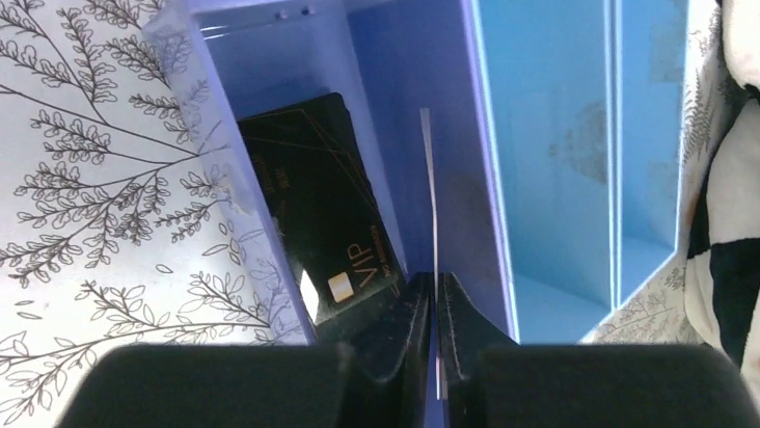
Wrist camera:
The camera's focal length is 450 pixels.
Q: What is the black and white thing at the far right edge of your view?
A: It is a piece of black and white fabric.
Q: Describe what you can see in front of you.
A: Two open bins, one purple-blue and one light blue, sit side by side on a white cloth printed with leafy branches. A dark card lies inside the purple-blue bin, and a thin pale strip runs up from between my black fingertips. Some black and white fabric is at the right edge.
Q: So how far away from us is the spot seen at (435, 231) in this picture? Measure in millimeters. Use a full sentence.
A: The depth at the spot seen at (435, 231) is 176 millimetres.
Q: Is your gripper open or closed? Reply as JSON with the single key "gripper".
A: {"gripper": "closed"}
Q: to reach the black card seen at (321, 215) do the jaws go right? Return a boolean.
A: false
